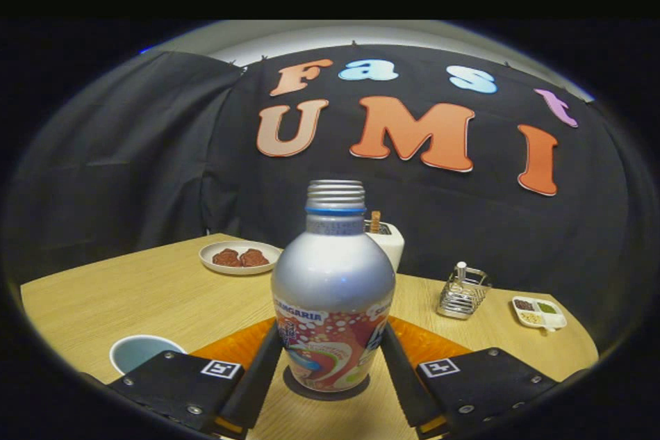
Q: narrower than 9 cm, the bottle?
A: Yes.
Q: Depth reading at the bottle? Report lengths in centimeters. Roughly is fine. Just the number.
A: 9
